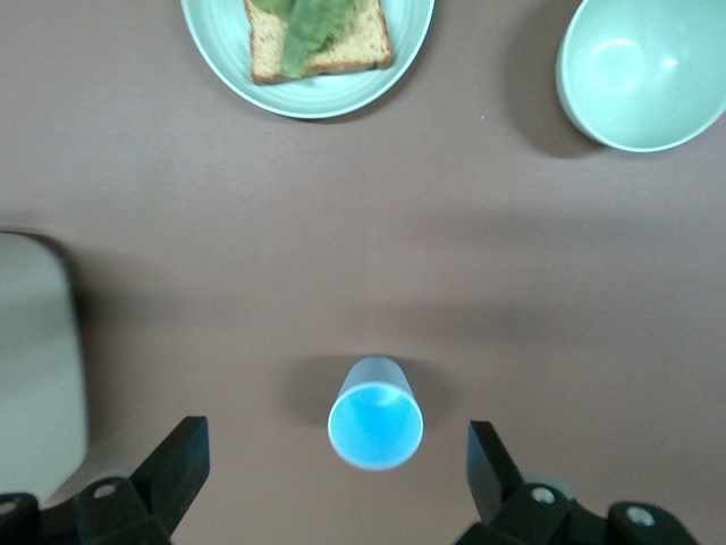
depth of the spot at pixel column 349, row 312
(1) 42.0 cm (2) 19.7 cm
(1)

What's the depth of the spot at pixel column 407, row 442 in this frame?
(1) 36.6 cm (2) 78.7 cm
(1)

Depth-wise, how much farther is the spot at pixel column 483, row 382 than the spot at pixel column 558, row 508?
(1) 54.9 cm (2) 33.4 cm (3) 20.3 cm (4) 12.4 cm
(2)

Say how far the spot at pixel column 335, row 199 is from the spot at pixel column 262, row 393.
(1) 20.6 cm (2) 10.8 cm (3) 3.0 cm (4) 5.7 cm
(1)

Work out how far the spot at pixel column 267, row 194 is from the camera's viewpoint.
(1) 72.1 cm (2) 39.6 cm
(2)

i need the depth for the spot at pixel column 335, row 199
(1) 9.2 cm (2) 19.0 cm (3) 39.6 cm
(3)

